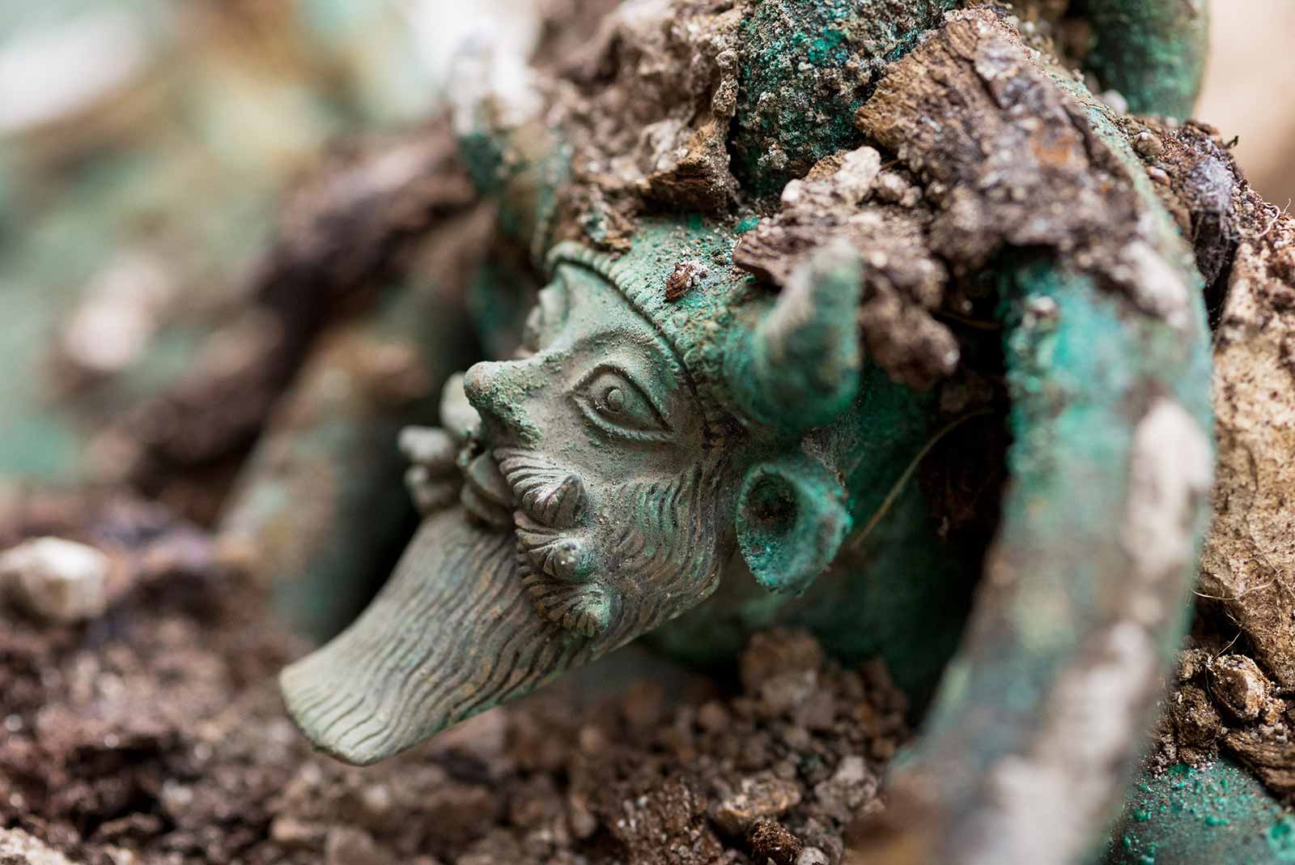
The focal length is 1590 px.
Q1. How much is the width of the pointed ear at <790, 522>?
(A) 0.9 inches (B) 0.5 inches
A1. B

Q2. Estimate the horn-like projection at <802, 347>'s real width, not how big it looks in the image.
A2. 0.5 inches.

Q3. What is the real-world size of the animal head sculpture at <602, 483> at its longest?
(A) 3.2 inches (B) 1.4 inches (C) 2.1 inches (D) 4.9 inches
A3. A

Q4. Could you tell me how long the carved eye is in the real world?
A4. 0.4 inches.

